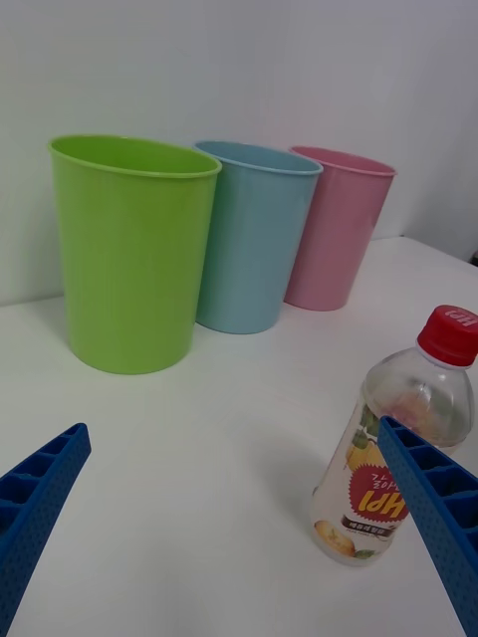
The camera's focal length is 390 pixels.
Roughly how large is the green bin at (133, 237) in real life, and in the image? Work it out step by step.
Real size ≈ 26.5 cm
Opposite edges: (98, 368), (137, 140)
Size in the image = √((137 - 98)² + (368 - 140)²) = 231 px
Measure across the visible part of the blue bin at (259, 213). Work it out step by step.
Real size ≈ 26.1 cm
Opposite edges: (258, 146), (258, 330)
Size in the image = 330 - 146 = 184 px
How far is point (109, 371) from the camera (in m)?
0.44
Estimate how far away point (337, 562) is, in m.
0.29
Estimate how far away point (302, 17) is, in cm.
56.7
